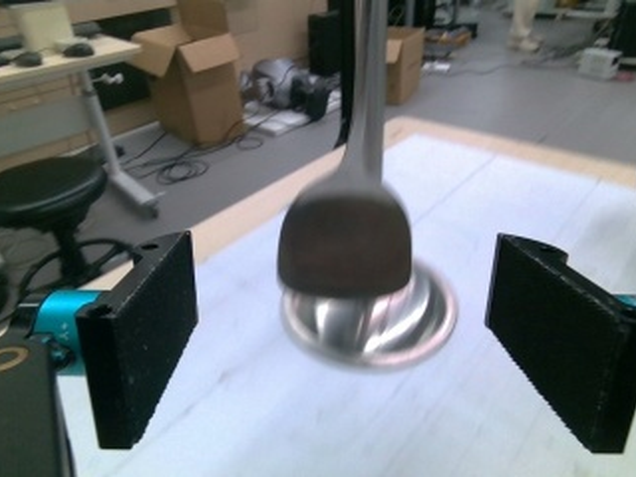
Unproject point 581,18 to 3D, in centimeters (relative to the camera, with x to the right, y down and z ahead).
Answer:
(261.9, -219.1, 438.3)

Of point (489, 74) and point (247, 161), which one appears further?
point (489, 74)

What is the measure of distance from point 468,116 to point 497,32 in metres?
2.24

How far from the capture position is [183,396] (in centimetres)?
30.5

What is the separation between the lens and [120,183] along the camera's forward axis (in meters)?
1.81

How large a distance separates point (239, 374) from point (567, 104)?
9.213ft

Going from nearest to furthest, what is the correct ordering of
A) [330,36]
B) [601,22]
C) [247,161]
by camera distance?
[247,161] → [330,36] → [601,22]

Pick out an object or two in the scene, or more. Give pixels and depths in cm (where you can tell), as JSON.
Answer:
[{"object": "metal stand", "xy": [370, 317], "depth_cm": 35.2}, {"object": "ladle", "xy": [348, 217]}]

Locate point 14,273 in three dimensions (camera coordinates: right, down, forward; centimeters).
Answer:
(-105.1, 12.1, 144.1)

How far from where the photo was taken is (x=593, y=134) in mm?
2181

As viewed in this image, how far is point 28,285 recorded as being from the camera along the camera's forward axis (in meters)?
1.35

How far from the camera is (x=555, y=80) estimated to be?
2.89 meters

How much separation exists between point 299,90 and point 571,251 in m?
2.20

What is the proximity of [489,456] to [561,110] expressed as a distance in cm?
266.9

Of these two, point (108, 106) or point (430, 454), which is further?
point (108, 106)

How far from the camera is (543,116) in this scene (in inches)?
94.67

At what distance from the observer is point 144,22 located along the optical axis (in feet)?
7.65

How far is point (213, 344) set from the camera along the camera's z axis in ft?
1.12
